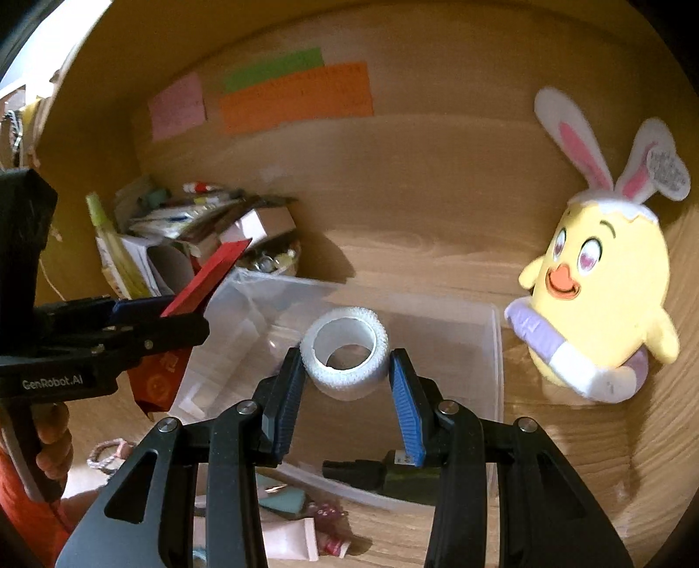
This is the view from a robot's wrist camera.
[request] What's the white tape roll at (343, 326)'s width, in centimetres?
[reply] 3.7 centimetres
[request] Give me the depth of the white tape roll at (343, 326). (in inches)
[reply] 5.0 inches
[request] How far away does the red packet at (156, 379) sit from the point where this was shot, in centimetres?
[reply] 12.0 centimetres
